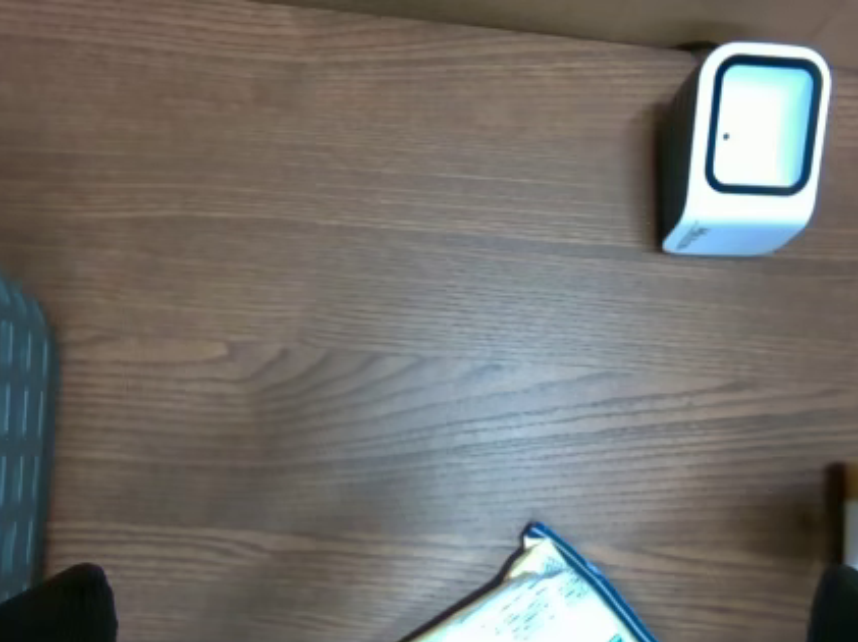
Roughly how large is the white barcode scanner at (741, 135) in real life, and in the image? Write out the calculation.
Real span: about 13.7 cm
Endpoints: (728, 255), (753, 42)
Span in pixels = sqrt((753 - 728)^2 + (255 - 42)^2) = 214 px
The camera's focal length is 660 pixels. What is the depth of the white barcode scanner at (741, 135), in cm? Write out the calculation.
Depth = focal length * real span / span in pixels = 660 * 13.7 / 214 = 42.3 cm
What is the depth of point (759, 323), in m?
0.49
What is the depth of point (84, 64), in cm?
46.2
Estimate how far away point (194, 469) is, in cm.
43.4
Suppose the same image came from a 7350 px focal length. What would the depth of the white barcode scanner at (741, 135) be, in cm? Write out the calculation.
Depth = focal length * real span / span in pixels = 7350 * 13.7 / 214 = 470.5 cm
